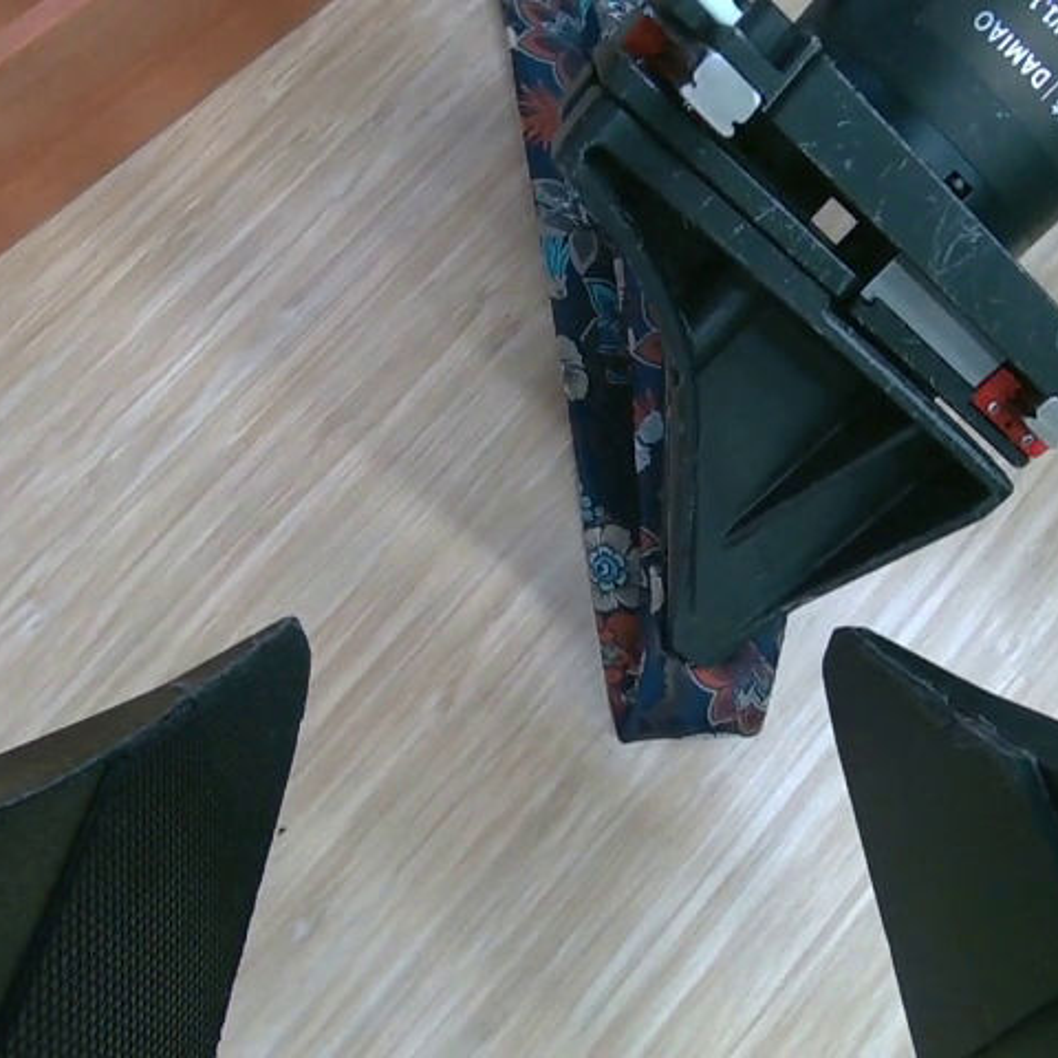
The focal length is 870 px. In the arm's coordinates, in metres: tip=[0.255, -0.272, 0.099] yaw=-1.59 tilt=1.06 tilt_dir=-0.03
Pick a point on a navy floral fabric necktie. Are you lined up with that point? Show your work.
Navy floral fabric necktie: pixel (607, 336)
Going straight down, the gripper lands at: (568, 659)
Error right in the picture ≈ 0.010 m
Error up in the picture ≈ 0.089 m
Picture right, in the arm's axes = (cos(yaw), sin(yaw)) = (cos(-1.59), sin(-1.59)) = (-0.019, -1.000)
Picture up, in the arm's axes = (-sin(yaw), cos(yaw)) = (1.000, -0.019)
Move = error right · picture right + error up · picture up = 0.010 · (-0.019, -1.000) + 0.089 · (1.000, -0.019) = (0.089, -0.012) m
Target = tip + move = (0.255, -0.272) + (0.089, -0.012) = (0.344, -0.284) m
Length of the move = √(0.089² + (-0.012)²) = 0.090 m
Lined up (within 0.02 m)? 0.090 ≥ 0.02, so no
